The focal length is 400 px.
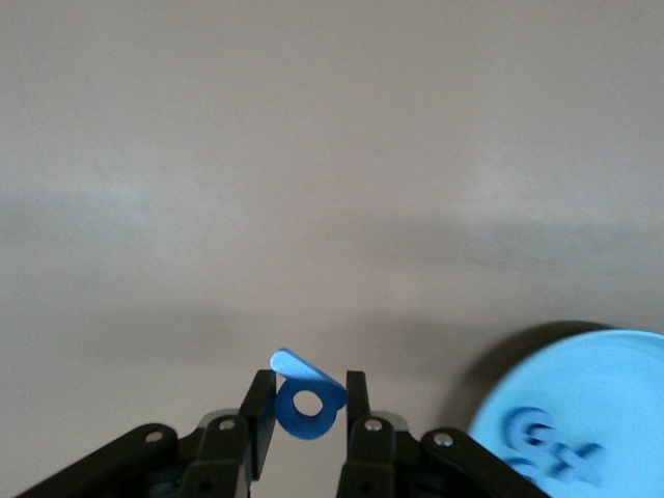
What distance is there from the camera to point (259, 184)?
0.881 ft

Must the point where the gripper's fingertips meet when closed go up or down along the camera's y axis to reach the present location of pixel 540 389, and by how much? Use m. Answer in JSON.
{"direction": "down", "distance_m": 0.031}

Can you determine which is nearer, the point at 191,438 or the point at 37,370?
the point at 191,438

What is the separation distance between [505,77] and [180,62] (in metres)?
0.216

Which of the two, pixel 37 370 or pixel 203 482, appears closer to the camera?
pixel 203 482

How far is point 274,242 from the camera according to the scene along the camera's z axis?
0.271 m

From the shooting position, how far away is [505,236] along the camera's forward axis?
27.3 cm

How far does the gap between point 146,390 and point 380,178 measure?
0.709ft

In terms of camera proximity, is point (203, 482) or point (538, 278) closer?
point (203, 482)

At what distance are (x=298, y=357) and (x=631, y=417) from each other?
10.30 inches

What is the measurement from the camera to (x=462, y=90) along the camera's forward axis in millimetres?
267

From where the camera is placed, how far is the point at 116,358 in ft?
0.901

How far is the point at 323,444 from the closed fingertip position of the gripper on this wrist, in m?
0.137

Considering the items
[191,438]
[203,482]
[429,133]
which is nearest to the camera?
[203,482]

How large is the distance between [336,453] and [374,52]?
276 mm

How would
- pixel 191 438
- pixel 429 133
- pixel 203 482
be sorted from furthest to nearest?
pixel 429 133 → pixel 191 438 → pixel 203 482

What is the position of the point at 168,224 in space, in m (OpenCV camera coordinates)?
(-0.112, -0.019, 0.269)

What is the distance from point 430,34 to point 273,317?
21.6 cm

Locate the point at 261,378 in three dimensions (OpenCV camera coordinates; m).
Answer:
(-0.028, 0.047, 0.152)

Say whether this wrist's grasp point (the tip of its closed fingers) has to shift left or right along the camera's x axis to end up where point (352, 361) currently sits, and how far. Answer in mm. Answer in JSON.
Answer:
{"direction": "right", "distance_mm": 22}

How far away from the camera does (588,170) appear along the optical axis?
0.271 metres

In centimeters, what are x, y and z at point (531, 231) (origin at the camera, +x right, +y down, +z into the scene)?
(13.4, -1.5, 27.3)

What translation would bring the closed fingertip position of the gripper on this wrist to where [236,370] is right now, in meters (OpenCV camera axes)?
(-0.058, 0.019, 0.112)

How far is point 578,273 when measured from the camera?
27.5cm

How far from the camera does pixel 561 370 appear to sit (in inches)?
10.74

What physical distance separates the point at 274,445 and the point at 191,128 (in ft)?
0.737

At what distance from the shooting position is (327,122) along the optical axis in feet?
0.875
